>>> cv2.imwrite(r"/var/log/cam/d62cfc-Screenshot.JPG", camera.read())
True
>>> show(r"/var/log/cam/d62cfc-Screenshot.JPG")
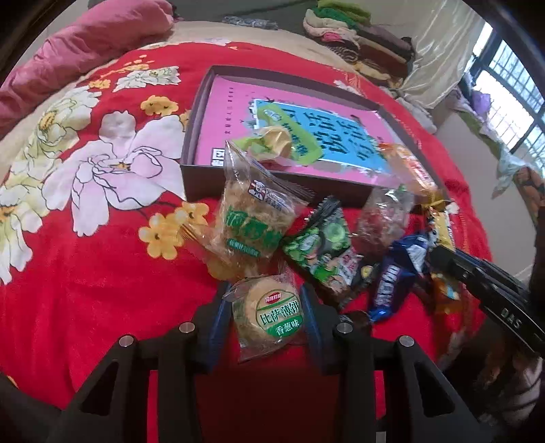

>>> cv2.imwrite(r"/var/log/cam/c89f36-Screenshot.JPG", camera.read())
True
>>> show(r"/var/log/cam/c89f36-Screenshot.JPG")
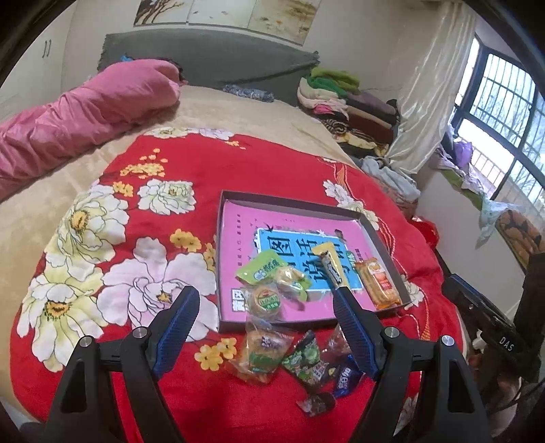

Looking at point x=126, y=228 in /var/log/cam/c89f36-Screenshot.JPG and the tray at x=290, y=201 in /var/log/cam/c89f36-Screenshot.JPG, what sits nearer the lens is point x=126, y=228 in /var/log/cam/c89f36-Screenshot.JPG.
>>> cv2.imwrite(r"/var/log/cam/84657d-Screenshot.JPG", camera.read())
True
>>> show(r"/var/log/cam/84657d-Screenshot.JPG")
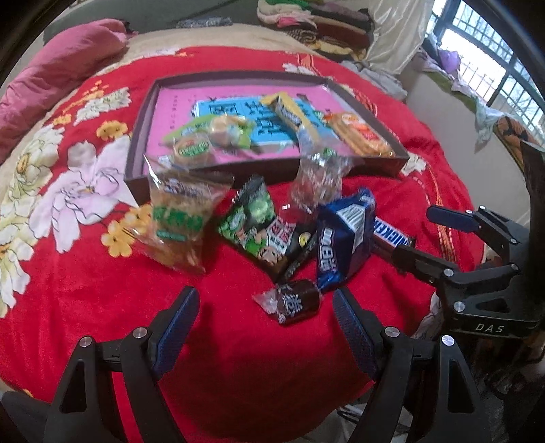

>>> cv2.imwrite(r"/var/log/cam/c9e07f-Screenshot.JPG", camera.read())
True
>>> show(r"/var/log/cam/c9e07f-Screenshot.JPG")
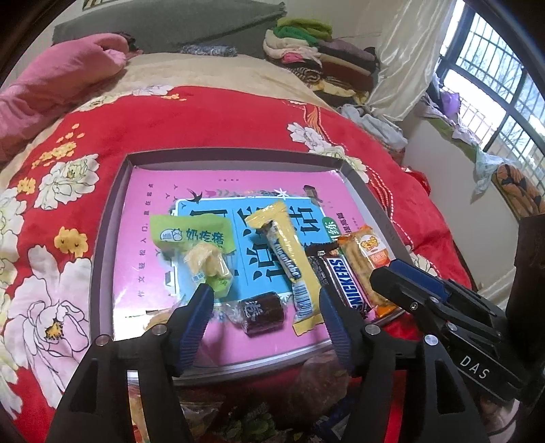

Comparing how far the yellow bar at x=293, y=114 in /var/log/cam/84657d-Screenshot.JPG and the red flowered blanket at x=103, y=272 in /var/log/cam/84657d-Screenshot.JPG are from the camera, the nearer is the red flowered blanket.
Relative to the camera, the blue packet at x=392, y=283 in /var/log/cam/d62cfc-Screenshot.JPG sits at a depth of 4.7 inches.
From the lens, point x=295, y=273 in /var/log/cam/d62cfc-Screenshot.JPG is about 5.3 inches away.
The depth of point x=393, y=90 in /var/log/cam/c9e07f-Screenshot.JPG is 44.2 inches.
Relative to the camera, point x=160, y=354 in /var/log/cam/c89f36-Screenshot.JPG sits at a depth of 2.5 inches.
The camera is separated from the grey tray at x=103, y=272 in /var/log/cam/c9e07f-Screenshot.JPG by 4.9 inches.
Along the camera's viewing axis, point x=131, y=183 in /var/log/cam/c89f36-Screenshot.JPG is 12.2 inches out.
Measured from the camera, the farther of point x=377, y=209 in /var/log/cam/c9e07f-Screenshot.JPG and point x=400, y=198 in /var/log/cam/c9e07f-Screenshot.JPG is point x=400, y=198 in /var/log/cam/c9e07f-Screenshot.JPG.
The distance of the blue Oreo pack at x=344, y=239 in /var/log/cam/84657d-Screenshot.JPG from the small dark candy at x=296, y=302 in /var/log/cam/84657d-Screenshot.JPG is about 2.0 inches.
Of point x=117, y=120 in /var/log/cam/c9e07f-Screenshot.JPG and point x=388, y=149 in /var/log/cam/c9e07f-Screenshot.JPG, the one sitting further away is point x=388, y=149 in /var/log/cam/c9e07f-Screenshot.JPG.
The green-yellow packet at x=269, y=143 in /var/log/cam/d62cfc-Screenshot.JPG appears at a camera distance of 5.9 inches.
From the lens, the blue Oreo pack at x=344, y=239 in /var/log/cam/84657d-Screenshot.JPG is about 5.1 inches away.
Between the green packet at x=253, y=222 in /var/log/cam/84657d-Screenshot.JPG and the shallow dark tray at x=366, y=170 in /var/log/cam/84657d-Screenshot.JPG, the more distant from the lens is the shallow dark tray.
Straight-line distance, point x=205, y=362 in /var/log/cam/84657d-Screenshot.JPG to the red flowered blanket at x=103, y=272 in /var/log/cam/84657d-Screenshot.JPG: 3.7 inches.
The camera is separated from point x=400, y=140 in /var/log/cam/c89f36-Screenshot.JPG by 56.5 inches.
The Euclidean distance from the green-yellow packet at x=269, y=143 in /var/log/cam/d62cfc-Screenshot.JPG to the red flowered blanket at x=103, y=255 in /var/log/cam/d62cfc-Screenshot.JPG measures 5.6 inches.
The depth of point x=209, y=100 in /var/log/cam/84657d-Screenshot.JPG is 9.6 inches.
